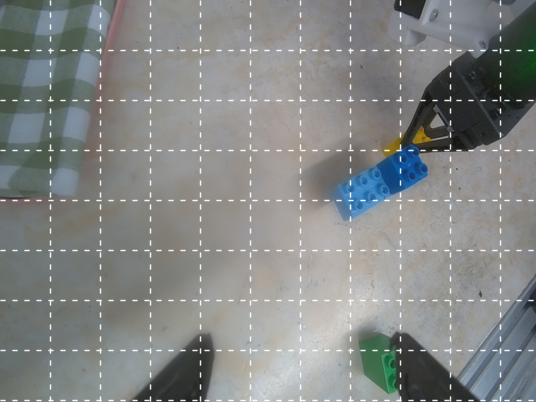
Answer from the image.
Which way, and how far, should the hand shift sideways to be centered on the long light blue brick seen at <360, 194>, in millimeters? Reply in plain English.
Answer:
The side offset from the fingertips to the long light blue brick seen at <360, 194> works out to 59 mm right.
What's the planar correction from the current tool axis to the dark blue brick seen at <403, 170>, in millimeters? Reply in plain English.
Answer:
To point right at the dark blue brick seen at <403, 170>, I need to shift 98 mm right and 27 mm up.
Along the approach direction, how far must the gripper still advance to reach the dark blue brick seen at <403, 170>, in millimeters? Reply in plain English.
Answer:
Looking down the gripper's axis, the fingertips are behind the dark blue brick seen at <403, 170> by 133 mm.
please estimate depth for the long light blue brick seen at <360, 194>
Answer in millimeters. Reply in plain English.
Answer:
In this image, the depth of the long light blue brick seen at <360, 194> is roughly 203 mm.
